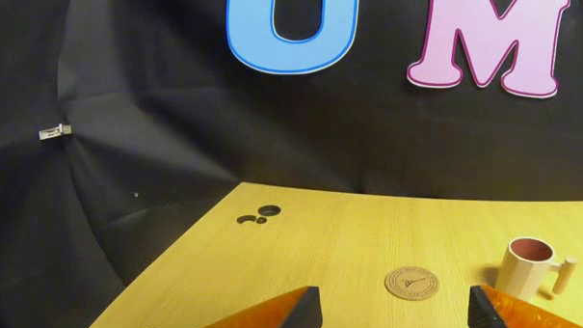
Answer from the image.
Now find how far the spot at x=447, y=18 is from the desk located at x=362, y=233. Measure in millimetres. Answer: That's roughly 534 millimetres.
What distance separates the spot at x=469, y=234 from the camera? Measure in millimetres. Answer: Depth: 553 millimetres.
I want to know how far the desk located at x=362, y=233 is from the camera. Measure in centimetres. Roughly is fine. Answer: Around 61 centimetres.
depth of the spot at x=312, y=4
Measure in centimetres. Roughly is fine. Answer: I'd say 55 centimetres.
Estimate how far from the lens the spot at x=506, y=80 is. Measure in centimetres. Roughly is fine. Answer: That's 52 centimetres.
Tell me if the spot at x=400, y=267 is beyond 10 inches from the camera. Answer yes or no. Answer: Yes.
